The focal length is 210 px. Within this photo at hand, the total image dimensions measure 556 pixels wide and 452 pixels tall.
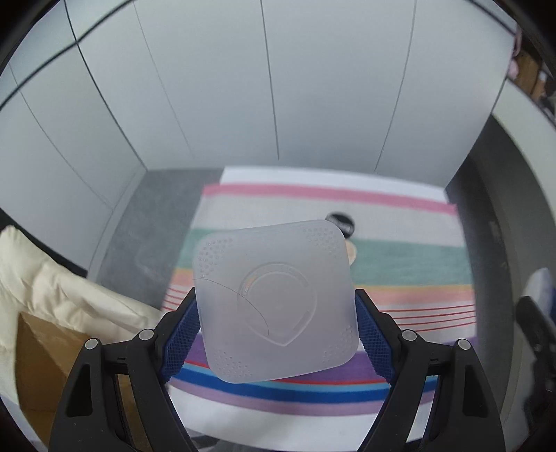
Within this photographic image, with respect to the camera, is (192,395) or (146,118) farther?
(146,118)

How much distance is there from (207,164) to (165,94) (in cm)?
46.9

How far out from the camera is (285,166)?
39.93 inches

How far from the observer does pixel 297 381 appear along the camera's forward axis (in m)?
0.263

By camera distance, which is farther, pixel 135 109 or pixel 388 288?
pixel 135 109

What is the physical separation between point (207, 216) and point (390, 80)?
72.6 centimetres

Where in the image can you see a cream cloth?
[51, 288]

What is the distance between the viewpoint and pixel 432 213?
0.374m

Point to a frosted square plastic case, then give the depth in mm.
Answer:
(274, 298), 98 mm

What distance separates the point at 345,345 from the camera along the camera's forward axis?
102 mm

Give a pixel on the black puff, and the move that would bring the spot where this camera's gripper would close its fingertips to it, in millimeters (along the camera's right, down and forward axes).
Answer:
[342,219], offset (118, -63, 238)

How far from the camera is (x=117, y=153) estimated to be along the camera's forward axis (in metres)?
0.905

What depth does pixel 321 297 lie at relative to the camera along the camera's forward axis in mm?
101

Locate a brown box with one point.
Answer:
[38, 361]

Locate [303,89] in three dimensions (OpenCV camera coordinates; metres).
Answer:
(0.097, -0.523, 0.635)

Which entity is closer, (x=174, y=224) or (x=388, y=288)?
(x=388, y=288)

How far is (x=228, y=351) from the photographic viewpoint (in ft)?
0.325

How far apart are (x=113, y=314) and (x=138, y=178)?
3.812 feet

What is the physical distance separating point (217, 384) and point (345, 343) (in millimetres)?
271

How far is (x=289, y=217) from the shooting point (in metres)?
0.394

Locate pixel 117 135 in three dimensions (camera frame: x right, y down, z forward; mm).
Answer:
(-897, -568, 865)
